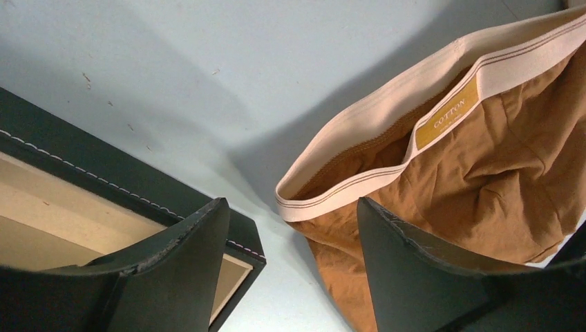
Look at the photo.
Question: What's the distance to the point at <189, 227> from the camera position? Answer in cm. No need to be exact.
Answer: 10 centimeters

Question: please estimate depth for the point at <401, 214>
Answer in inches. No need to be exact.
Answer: 9 inches

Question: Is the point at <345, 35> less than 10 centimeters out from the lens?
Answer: no

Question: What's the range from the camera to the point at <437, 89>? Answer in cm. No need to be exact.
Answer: 20 centimeters

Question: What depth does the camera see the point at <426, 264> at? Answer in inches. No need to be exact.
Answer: 3 inches

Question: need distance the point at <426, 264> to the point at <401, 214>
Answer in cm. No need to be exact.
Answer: 16 centimeters

